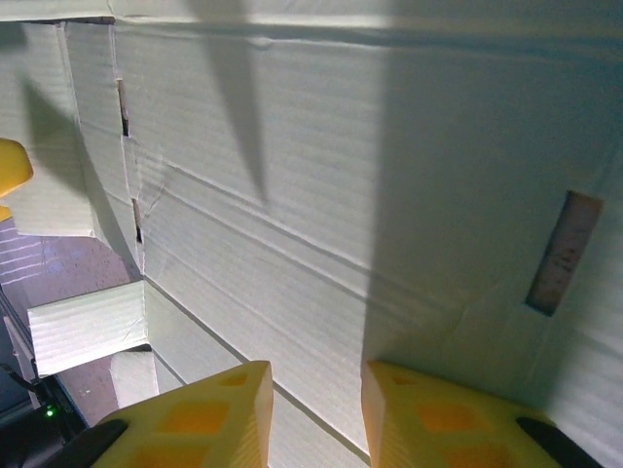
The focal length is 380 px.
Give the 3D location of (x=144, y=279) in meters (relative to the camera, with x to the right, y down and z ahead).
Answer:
(-0.076, 0.019, 0.172)

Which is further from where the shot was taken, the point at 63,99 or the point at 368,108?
the point at 63,99

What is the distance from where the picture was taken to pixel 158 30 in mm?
113

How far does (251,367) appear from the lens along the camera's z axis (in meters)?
0.085

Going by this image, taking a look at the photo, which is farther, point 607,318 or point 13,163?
point 13,163

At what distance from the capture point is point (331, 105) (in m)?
0.079

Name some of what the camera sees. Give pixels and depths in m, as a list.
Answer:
- creased card (292,175): 0.093 m

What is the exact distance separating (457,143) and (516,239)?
0.061ft

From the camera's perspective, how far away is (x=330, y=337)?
0.327 feet

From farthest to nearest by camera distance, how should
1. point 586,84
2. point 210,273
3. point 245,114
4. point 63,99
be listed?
point 63,99 > point 210,273 > point 245,114 > point 586,84

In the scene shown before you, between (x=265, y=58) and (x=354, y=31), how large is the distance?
0.025 m

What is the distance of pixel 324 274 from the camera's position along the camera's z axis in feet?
0.310

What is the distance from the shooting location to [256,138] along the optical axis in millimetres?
97

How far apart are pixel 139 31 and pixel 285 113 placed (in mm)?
68

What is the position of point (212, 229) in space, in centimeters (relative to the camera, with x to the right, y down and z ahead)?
(-3.2, -0.3, 12.3)

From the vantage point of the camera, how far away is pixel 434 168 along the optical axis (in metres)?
0.068

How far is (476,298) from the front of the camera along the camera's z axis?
0.229 feet
